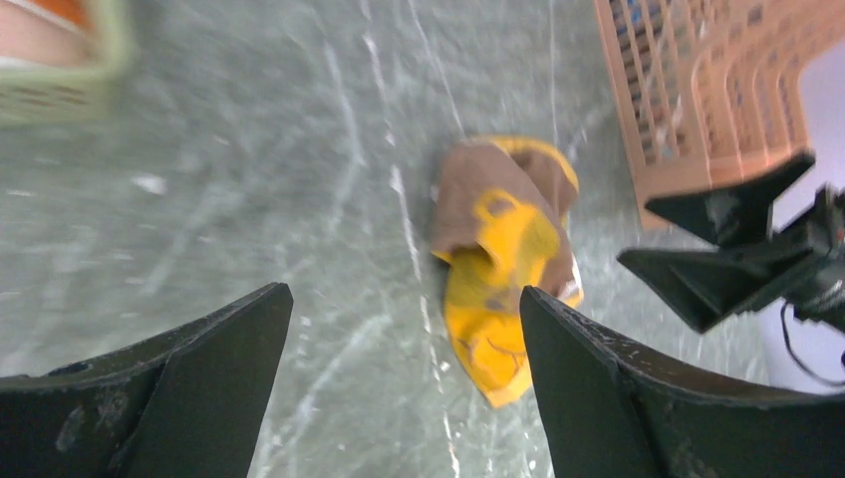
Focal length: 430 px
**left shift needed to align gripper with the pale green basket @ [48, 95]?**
Yep.

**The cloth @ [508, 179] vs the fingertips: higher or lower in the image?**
Higher.

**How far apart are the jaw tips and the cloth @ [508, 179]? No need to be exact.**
21 centimeters.

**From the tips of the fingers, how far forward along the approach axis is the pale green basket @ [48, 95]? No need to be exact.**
10 centimeters.

